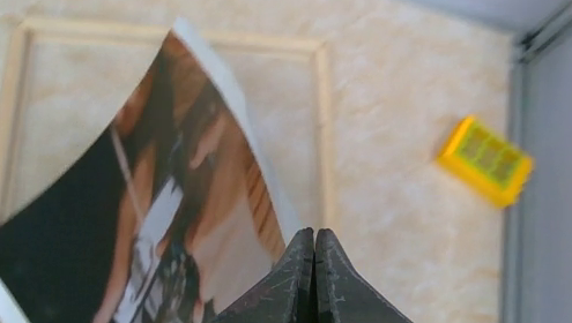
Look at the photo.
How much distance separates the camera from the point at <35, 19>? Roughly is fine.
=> About 22 inches
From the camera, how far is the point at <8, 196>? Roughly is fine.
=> About 20 inches
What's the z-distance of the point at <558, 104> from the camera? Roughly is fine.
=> About 24 inches
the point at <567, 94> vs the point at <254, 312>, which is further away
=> The point at <567, 94>
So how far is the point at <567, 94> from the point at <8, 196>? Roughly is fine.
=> About 25 inches
